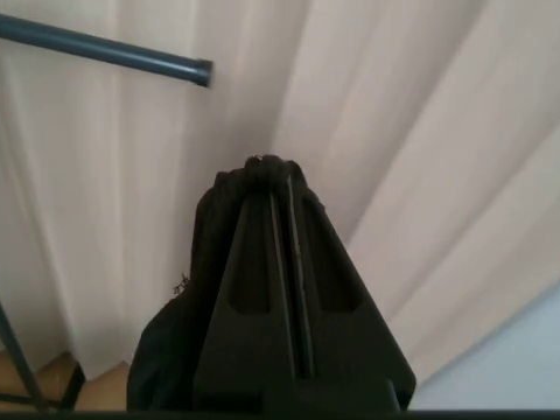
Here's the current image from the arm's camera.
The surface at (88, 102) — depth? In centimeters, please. 58.6 cm
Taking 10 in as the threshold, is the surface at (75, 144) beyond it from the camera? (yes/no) yes
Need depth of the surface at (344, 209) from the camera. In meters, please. 0.667 m
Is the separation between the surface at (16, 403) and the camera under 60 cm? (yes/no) no
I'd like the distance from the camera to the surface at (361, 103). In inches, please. 20.8 in
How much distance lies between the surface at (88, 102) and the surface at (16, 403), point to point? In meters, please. 1.012 m
